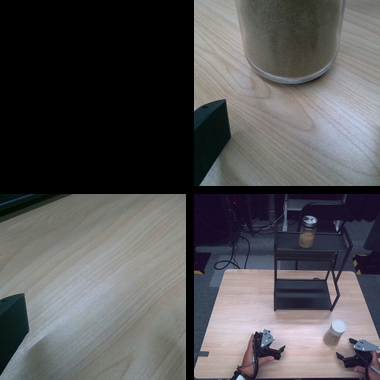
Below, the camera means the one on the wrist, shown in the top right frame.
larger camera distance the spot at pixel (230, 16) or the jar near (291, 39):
the spot at pixel (230, 16)
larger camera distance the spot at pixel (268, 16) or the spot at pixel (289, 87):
the spot at pixel (289, 87)
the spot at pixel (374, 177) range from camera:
7.3cm
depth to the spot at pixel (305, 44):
8.2cm
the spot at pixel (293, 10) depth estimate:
6.5cm
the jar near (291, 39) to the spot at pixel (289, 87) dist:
3.6cm
